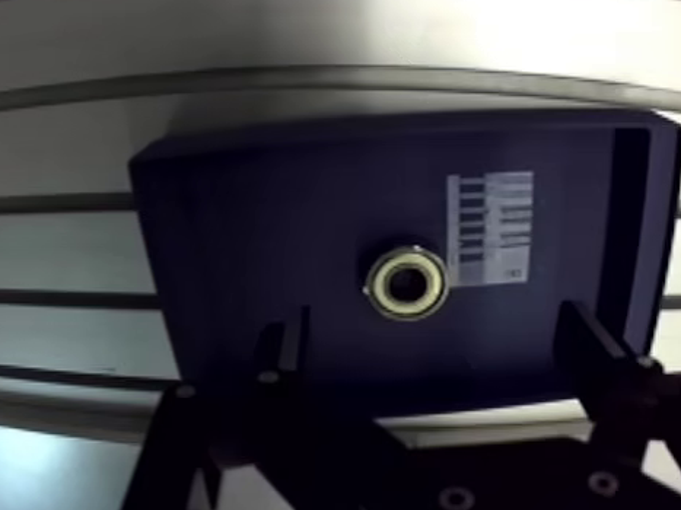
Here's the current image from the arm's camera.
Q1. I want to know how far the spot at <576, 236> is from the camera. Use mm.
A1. roughly 225 mm

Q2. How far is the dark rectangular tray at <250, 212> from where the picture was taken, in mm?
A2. roughly 224 mm

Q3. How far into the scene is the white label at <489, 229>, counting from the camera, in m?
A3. roughly 0.225 m

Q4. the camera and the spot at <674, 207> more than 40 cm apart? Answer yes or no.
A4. no

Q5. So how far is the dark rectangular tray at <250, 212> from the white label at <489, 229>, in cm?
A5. roughly 9.8 cm

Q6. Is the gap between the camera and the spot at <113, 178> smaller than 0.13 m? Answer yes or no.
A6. no

